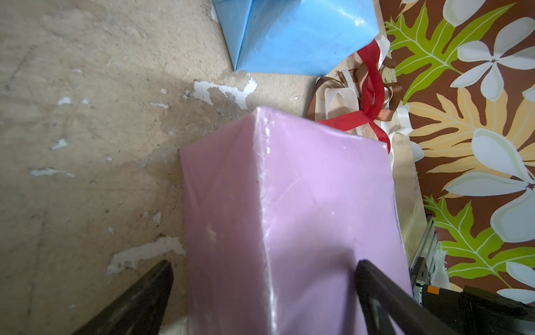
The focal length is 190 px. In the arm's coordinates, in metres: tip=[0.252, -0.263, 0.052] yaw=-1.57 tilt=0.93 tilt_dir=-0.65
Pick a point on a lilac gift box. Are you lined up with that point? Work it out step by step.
Lilac gift box: pixel (290, 199)
Where the gripper would land if it went straight down: (266, 271)
Error right in the picture ~ -0.014 m (measured in the arm's xy plane; from this camera angle, the point appears right of the landing spot)
Error up in the picture ~ 0.033 m
Picture right, in the arm's axes = (cos(yaw), sin(yaw)) = (cos(-1.57), sin(-1.57)) = (0.001, -1.000)
Picture up, in the arm's axes = (-sin(yaw), cos(yaw)) = (1.000, 0.001)
Move = error right * picture right + error up * picture up = -0.014 * (0.001, -1.000) + 0.033 * (1.000, 0.001) = (0.033, 0.014) m
Target = tip + move = (0.252, -0.263) + (0.033, 0.014) = (0.285, -0.249) m
Distance to move = sqrt(0.033**2 + 0.014**2) = 0.036 m
Lined up (within 0.02 m)? 0.036 >= 0.02, so no
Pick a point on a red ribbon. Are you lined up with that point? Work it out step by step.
Red ribbon: pixel (372, 85)
Where the gripper would land if it went straight down: (266, 271)
Error right in the picture ~ 0.227 m
Error up in the picture ~ 0.207 m
Picture right, in the arm's axes = (cos(yaw), sin(yaw)) = (cos(-1.57), sin(-1.57)) = (0.001, -1.000)
Picture up, in the arm's axes = (-sin(yaw), cos(yaw)) = (1.000, 0.001)
Move = error right * picture right + error up * picture up = 0.227 * (0.001, -1.000) + 0.207 * (1.000, 0.001) = (0.207, -0.227) m
Target = tip + move = (0.252, -0.263) + (0.207, -0.227) = (0.459, -0.490) m
Distance to move = sqrt(0.207**2 + (-0.227)**2) = 0.307 m
Lined up (within 0.02 m)? 0.307 >= 0.02, so no
